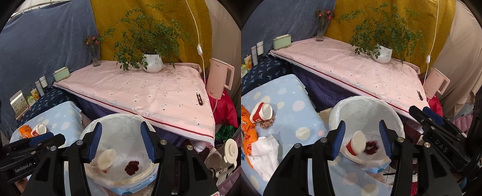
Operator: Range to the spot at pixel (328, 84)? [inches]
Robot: 25 inches, roughly.
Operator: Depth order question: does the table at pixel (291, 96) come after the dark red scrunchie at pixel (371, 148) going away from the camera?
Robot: No
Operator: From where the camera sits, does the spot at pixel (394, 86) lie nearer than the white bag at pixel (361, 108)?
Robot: No
